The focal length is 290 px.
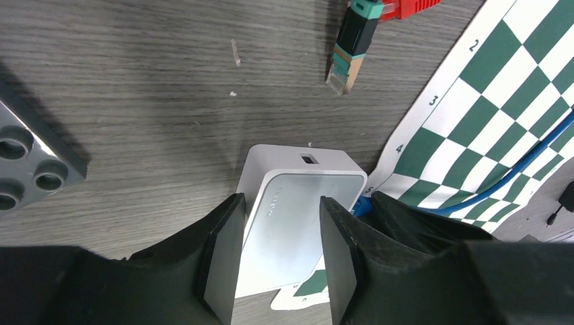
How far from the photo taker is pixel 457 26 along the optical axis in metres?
0.16

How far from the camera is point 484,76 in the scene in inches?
7.62

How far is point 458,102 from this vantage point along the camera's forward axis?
198mm

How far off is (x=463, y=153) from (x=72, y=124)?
265mm

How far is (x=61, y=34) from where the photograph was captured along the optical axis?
0.09 meters

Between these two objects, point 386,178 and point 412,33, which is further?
point 386,178

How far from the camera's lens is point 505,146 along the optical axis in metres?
0.27

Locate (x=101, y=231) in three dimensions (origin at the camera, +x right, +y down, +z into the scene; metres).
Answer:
(-0.091, 0.033, 0.142)

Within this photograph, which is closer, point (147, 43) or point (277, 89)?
point (147, 43)

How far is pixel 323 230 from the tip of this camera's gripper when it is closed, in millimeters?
35

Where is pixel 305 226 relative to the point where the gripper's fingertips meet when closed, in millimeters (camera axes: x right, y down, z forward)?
(14, 17, 15)

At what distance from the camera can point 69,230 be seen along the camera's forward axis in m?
0.13

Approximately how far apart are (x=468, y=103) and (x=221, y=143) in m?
0.17

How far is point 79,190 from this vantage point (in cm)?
12.5

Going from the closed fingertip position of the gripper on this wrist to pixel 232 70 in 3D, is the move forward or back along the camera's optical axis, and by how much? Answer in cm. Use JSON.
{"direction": "back", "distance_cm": 2.8}

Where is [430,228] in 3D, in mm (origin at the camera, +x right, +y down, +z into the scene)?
(95, 43, 193)

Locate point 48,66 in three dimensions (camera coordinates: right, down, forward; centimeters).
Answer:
(-7.8, -3.2, 9.5)

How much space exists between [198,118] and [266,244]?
7.6cm

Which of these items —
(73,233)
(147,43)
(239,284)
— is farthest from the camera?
(239,284)

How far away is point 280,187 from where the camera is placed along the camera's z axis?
0.453 ft

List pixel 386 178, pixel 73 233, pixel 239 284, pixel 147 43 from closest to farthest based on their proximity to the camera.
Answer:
1. pixel 147 43
2. pixel 73 233
3. pixel 239 284
4. pixel 386 178

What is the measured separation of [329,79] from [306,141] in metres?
0.04

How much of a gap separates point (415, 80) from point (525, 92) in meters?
0.12

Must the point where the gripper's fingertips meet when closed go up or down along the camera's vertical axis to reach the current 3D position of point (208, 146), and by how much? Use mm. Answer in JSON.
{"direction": "up", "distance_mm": 26}

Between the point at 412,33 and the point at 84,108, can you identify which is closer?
the point at 84,108

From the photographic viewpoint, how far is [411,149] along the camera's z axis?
20.8 cm

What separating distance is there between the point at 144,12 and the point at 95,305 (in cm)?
9.4
